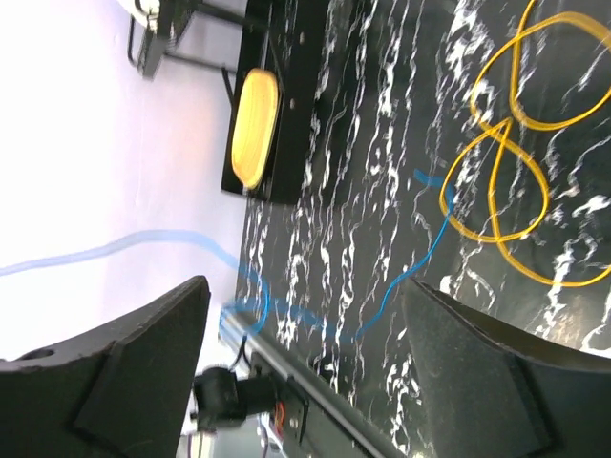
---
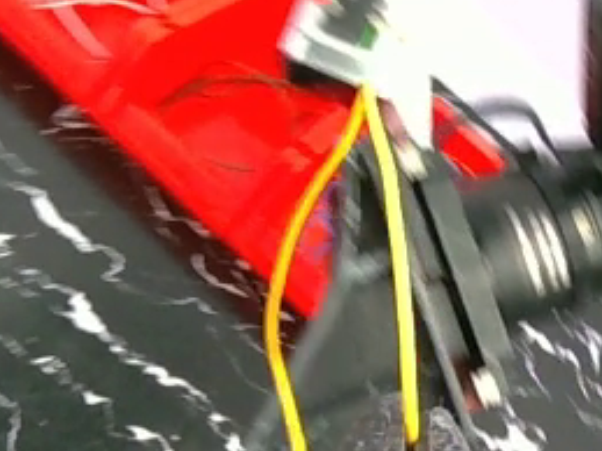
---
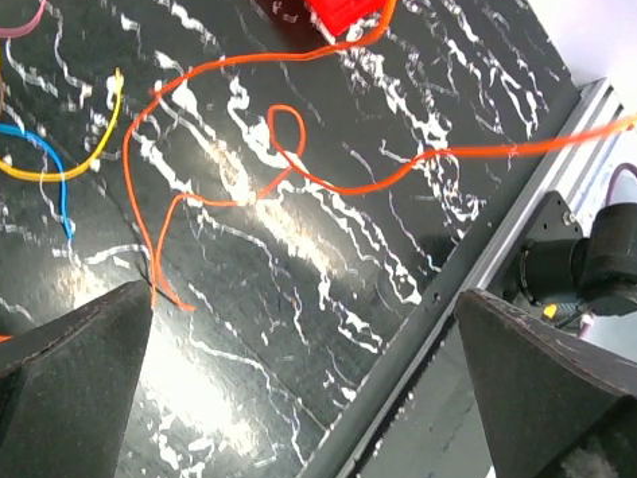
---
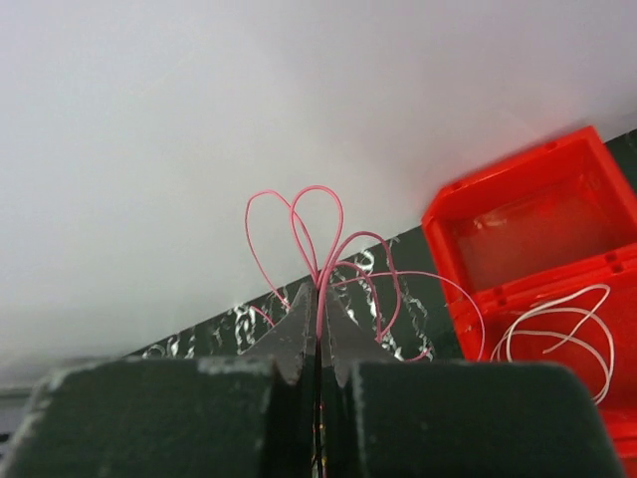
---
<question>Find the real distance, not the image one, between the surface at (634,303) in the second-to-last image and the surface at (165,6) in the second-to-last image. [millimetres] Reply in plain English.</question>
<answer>roughly 423 mm</answer>
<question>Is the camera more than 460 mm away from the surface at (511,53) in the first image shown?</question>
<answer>No</answer>
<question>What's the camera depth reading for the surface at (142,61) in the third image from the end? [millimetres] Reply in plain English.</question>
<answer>Estimated at 599 mm.</answer>
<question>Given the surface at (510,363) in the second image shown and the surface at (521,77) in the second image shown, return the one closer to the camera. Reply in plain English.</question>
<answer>It's the surface at (510,363) in the second image shown.</answer>
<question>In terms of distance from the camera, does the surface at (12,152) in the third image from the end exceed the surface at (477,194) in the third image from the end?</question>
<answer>Yes</answer>
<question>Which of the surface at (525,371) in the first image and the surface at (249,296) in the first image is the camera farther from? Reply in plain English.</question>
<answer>I'd go with the surface at (249,296) in the first image.</answer>
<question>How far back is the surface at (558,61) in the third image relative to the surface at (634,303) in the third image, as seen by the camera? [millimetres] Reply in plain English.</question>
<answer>210 mm more distance.</answer>
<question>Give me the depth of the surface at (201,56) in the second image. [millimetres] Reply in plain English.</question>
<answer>I'd estimate 657 mm.</answer>
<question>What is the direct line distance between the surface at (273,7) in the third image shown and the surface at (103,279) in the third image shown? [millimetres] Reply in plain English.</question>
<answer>Around 250 mm, point to point.</answer>
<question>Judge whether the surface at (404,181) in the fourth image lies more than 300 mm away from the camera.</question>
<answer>Yes</answer>
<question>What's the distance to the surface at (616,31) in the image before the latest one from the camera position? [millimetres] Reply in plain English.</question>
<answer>About 622 mm.</answer>
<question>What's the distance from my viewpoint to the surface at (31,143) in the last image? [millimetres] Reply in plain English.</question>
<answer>The surface at (31,143) in the last image sits about 239 mm away.</answer>
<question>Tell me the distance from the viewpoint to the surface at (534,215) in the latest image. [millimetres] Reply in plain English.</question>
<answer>Close to 413 mm.</answer>
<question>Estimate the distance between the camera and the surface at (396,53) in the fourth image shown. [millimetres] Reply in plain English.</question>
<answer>241 mm, roughly.</answer>
